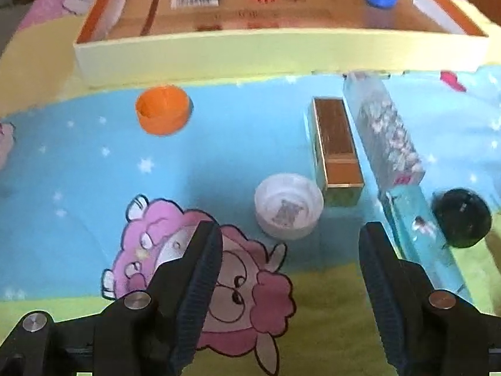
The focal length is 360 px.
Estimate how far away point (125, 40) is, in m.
0.191
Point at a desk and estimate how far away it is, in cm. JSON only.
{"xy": [77, 181], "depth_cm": 16.2}
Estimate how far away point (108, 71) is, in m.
0.201
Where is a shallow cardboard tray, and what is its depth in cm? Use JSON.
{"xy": [276, 49], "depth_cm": 22.0}
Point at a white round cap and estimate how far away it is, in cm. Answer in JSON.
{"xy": [289, 205], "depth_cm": 16.0}
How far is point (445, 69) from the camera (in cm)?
26.6
